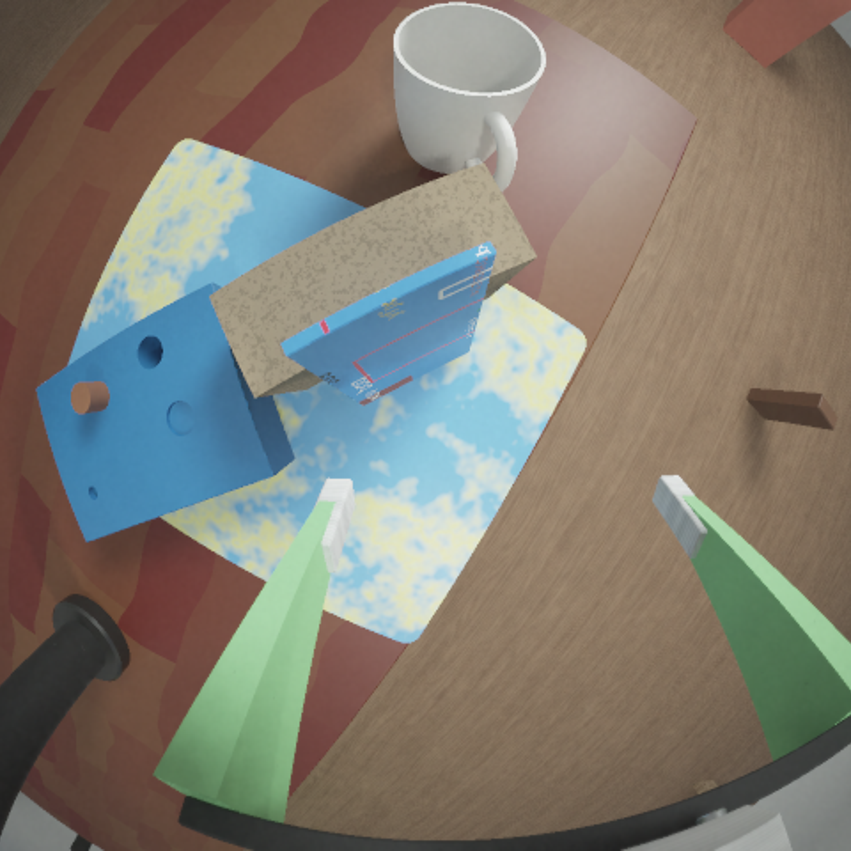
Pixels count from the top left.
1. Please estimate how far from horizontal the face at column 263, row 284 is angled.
0 degrees
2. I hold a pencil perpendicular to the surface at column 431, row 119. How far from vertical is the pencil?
89 degrees
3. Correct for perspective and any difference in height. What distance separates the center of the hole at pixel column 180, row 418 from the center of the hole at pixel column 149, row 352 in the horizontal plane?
4.4 cm
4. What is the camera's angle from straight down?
8 degrees
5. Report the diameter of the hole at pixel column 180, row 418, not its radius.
2.0 cm
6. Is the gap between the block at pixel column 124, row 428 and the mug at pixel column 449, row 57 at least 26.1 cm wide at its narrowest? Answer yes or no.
no
